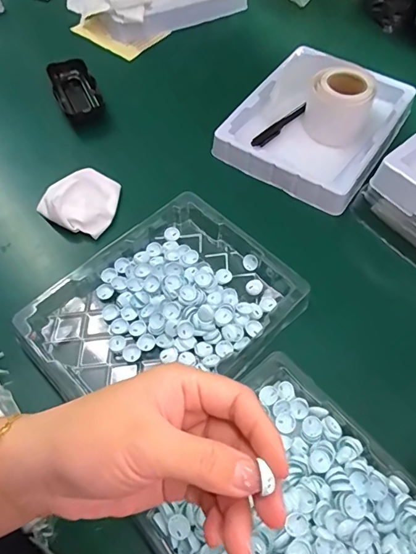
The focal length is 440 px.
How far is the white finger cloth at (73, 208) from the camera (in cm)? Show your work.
Endpoints: (48, 187), (112, 222)
True size ≈ 7.8 cm
Size in pixels = √((112 - 48)² + (222 - 187)²) = 73 px
Depth = focal length · true size / size in pixels = 440 · 7.8 / 73 = 47.0 cm
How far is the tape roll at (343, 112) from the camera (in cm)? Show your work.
Endpoints: (350, 66), (330, 147)
True size ≈ 9.7 cm
Size in pixels = √((350 - 330)² + (147 - 66)²) = 83 px
Depth = focal length · true size / size in pixels = 440 · 9.7 / 83 = 51.4 cm
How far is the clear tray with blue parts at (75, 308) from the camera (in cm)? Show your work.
Endpoints: (59, 395), (263, 246)
True size ≈ 23.2 cm
Size in pixels = √((263 - 59)² + (395 - 246)²) = 253 px
Depth = focal length · true size / size in pixels = 440 · 23.2 / 253 = 40.3 cm
